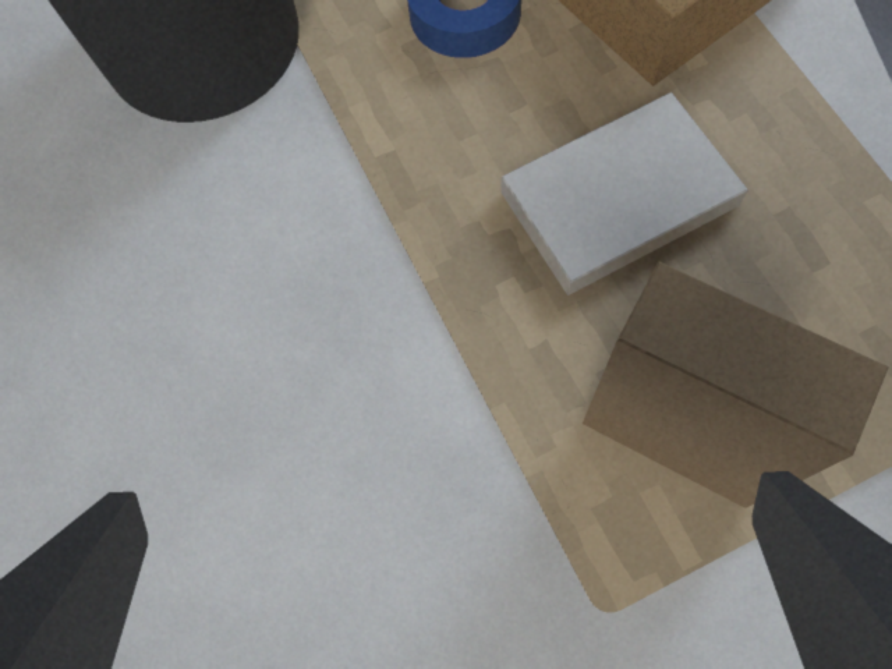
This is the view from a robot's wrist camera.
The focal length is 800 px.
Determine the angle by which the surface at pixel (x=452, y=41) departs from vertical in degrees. 0
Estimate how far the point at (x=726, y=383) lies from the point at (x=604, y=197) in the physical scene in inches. 5.9
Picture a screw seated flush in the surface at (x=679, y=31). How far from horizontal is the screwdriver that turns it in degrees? 0
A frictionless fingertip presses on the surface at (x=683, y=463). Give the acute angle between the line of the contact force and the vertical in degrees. 90
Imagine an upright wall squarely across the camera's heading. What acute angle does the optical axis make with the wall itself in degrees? 21
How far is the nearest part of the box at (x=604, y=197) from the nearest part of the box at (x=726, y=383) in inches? 1.5
